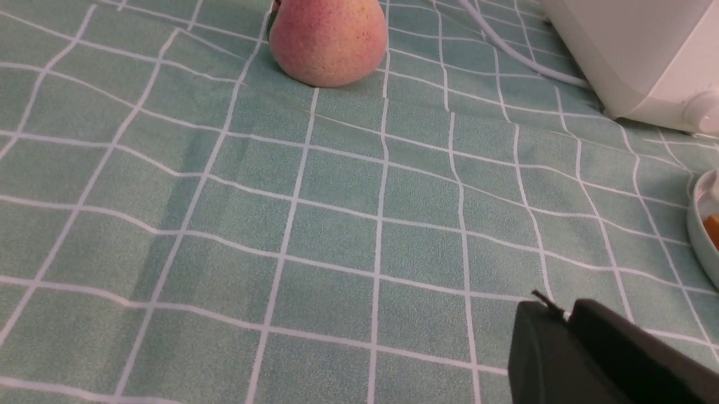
camera range to the spot at (435,184): 30.2 centimeters
d(the spot at (242,377), the spot at (435,184)): 16.3 centimeters
viewer distance to the spot at (242,377): 18.7 centimeters
point-to-point distance the spot at (302,95)–the spot at (648,198): 24.6 centimeters
